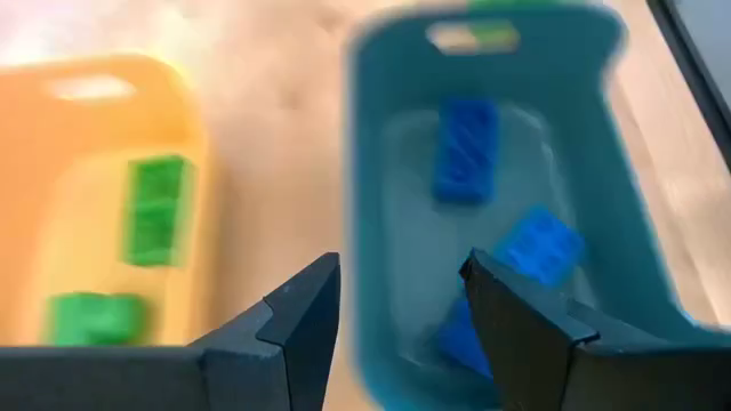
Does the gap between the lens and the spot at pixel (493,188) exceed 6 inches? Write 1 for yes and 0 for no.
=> 1
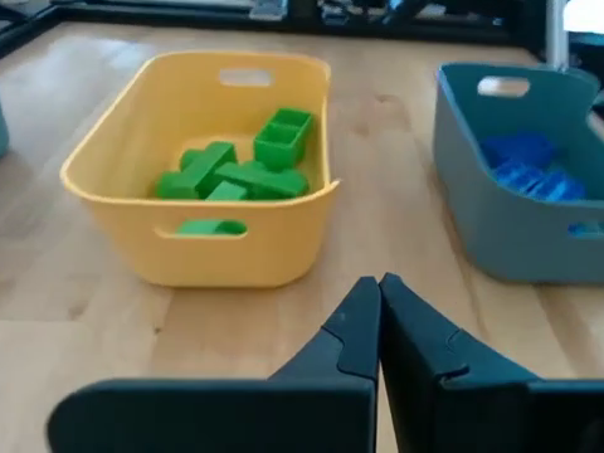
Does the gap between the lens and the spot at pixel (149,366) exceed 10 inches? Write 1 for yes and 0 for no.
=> 0
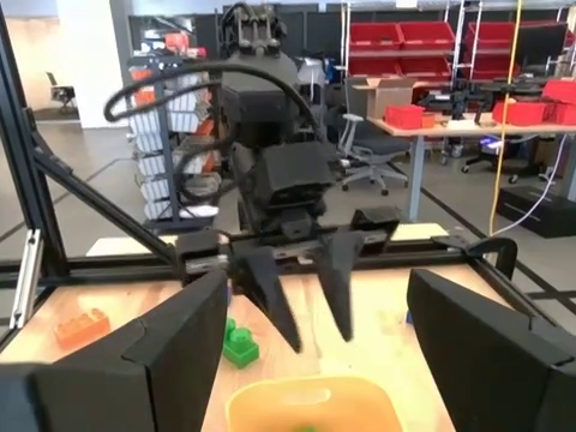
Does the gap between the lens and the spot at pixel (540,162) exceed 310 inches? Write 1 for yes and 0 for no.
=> 0
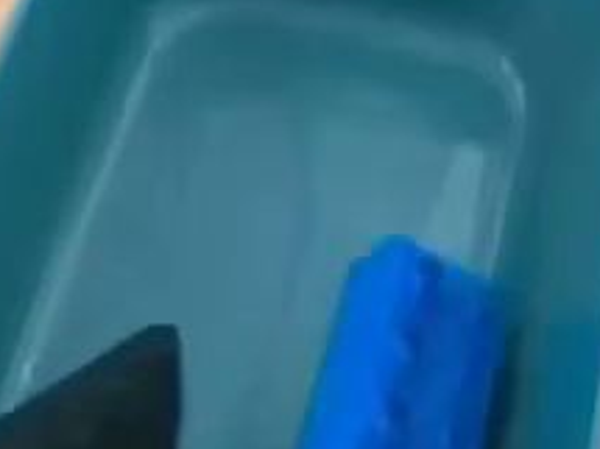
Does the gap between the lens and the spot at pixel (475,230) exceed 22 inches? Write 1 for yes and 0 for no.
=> 0
